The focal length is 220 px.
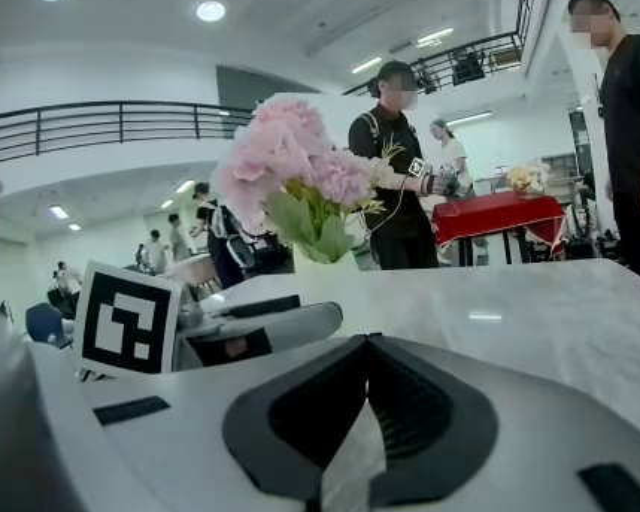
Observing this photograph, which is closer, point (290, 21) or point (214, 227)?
point (214, 227)

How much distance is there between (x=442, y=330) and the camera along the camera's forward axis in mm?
329

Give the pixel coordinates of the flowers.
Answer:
[297,169]

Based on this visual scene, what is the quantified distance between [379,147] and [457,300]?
822mm

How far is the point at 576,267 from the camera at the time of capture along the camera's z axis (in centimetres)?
28.8

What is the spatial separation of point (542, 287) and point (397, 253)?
78.4cm

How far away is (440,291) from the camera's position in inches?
17.47

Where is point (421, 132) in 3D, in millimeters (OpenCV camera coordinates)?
(1569, -1979, 2994)

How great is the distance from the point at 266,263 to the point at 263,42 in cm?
582.2

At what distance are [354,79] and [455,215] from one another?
8.50 m

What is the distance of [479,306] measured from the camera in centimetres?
34.2

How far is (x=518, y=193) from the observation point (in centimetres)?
103.4

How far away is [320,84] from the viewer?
20.121 feet

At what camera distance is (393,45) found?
5.02 m

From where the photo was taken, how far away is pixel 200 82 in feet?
12.89

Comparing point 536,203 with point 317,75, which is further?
point 317,75

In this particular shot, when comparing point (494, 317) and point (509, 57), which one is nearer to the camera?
point (494, 317)

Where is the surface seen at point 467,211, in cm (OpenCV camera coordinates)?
(84.4, -24.4, 109.4)
